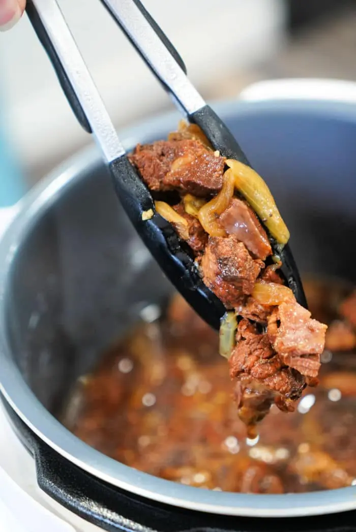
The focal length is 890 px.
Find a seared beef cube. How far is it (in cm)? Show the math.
Location: (261, 376)
Edge pixels: (243, 319), (267, 412)
Apparent span = √((267 - 243)² + (412 - 319)²) = 96 px
Actual span ≈ 4.3 cm
Distance from the camera = focal length × actual span / apparent span = 890 × 4.3 / 96 = 39.9 cm
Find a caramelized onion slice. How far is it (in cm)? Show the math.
Location: (259, 199)
Edge pixels: (232, 159), (287, 241)
Apparent span = √((287 - 232)² + (241 - 159)²) = 99 px
Actual span ≈ 4.4 cm
Distance from the camera = focal length × actual span / apparent span = 890 × 4.4 / 99 = 39.6 cm
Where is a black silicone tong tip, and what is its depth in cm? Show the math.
Location: (165, 243)
Edge pixels: (112, 161), (217, 329)
Apparent span = √((217 - 112)² + (329 - 161)²) = 198 px
Actual span ≈ 9.0 cm
Distance from the camera = focal length × actual span / apparent span = 890 × 9.0 / 198 = 40.5 cm
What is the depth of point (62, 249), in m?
0.52
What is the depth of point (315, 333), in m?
0.38
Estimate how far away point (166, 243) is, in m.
0.40
